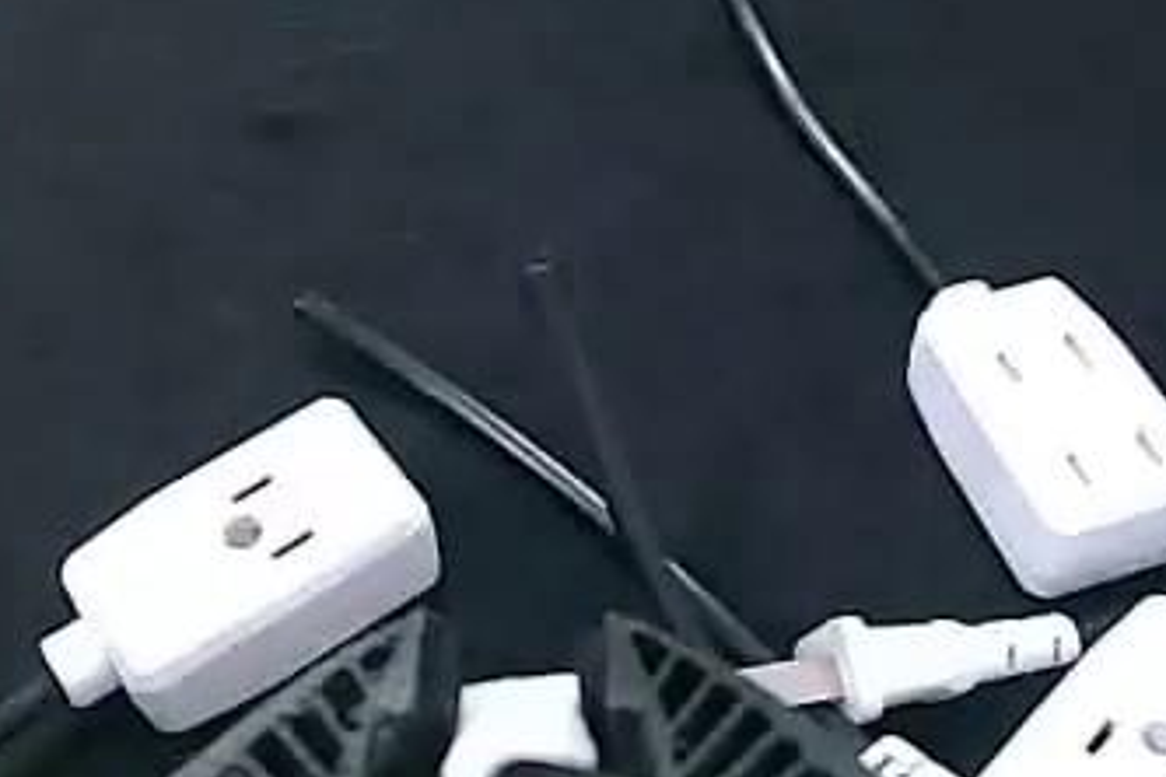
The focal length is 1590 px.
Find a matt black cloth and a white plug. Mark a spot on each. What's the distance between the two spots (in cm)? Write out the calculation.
Matt black cloth: at (337, 5), depth: about 32.1 cm
White plug: at (285, 544), depth: about 22.5 cm
Difference across the image: about 10.1 cm
Depth difference = 32.1 - 22.5 = 9.6 cm
Total distance = sqrt(difference across the image^2 + depth difference^2) = sqrt(10.1^2 + 9.6^2) = 13.9 cm
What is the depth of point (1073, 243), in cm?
28.6
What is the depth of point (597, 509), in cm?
24.7
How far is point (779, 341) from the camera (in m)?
0.272
